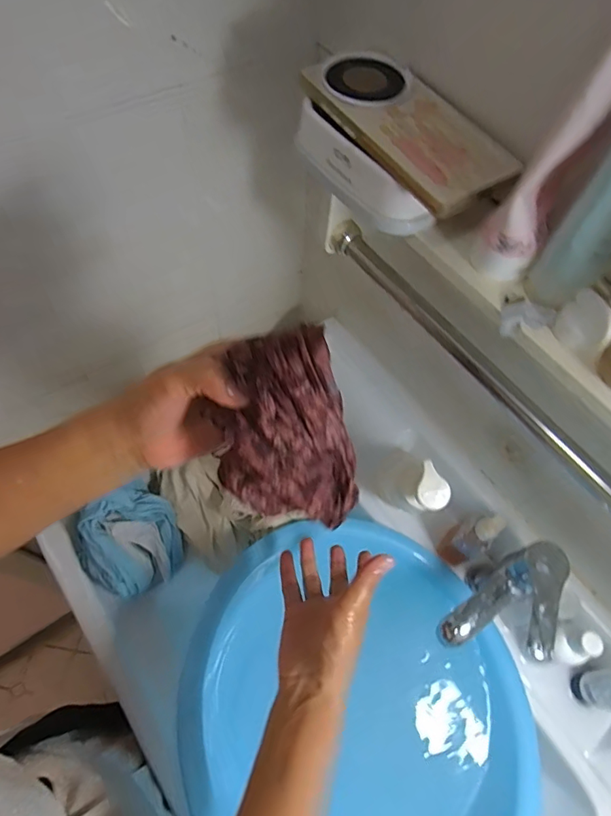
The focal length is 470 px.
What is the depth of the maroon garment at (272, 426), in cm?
29.8
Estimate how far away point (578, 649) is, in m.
0.469
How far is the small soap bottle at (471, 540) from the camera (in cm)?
55.4
